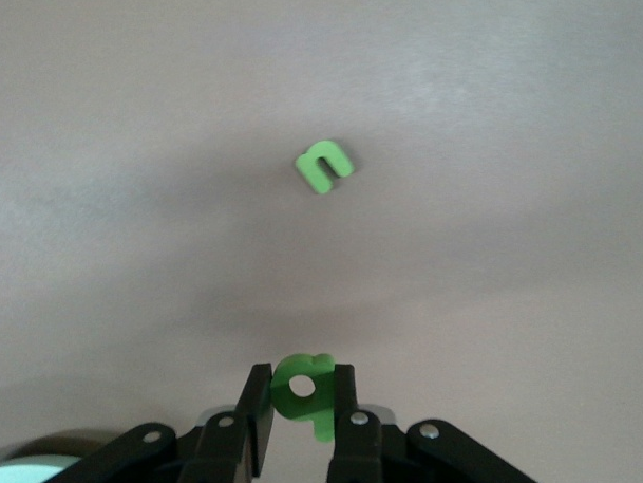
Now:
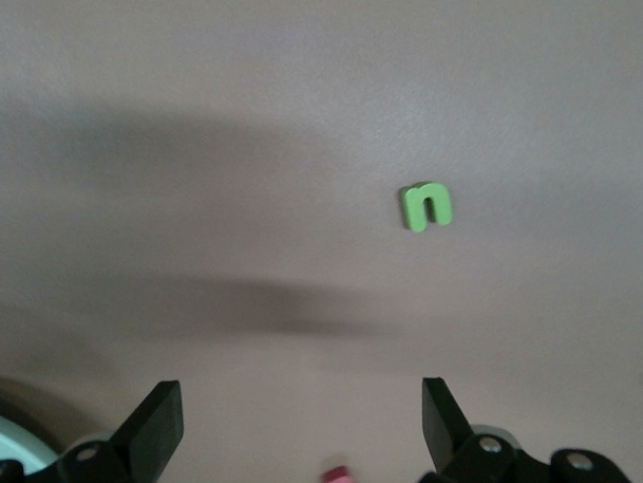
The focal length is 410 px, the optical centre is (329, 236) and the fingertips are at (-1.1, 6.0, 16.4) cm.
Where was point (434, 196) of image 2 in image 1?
[323, 154]
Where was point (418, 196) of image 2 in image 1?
[310, 159]
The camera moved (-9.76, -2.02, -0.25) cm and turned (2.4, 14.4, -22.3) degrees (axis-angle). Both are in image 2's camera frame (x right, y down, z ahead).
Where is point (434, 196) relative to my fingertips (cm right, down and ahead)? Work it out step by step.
Match in image 1: (323, 154)
Lens distortion: small
Corrected for the turn = (323, 154) rotated by (-2.4, -14.4, 22.3) degrees = (250, 153)
Disparity in x = 250 − 434 = -184 px
Pixels from centre = 250 − 329 = -79 px
Depth = (focal length × move right − pixels from centre × move ahead) ÷ disparity = (410 × (-9.76) − (-79) × (-0.25)) ÷ (-184) = (-4001.6 − 19.75) ÷ (-184) = -4021.35 ÷ (-184) = 21.9 cm
Right of the camera = (x − centre x) × depth ÷ focal length = (434 − 329) × 21.9 ÷ 410 = 5.6 cm
Down from the camera = (y − centre y) × depth ÷ focal length = (196 − 236) × 21.9 ÷ 410 = -2.1 cm
Offset = (right, down, depth) − fingertips = (5.6, -2.1, 21.9) − (-1.1, 6.0, 16.4) = (6.7, -8.1, 5.5) cm
Between the fingers? no
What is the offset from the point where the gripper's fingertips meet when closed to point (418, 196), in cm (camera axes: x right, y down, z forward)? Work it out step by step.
Match in image 1: (310, 159)
Lens distortion: small
Corrected for the turn = (310, 159) rotated by (-2.4, -14.4, 22.3) degrees = (235, 152)
Disparity in x = 235 − 418 = -183 px
Pixels from centre = 235 − 329 = -94 px
Depth = (focal length × move right − pixels from centre × move ahead) ÷ disparity = (410 × (-9.76) − (-94) × (-0.25)) ÷ (-183) = (-4001.6 − 23.5) ÷ (-183) = -4025.1 ÷ (-183) = 22.0 cm
Right of the camera = (x − centre x) × depth ÷ focal length = (418 − 329) × 22.0 ÷ 410 = 4.8 cm
Down from the camera = (y − centre y) × depth ÷ focal length = (196 − 236) × 22.0 ÷ 410 = -2.1 cm
Offset = (right, down, depth) − fingertips = (4.8, -2.1, 22.0) − (-1.1, 6.0, 16.4) = (5.9, -8.1, 5.6) cm
Between the fingers? no
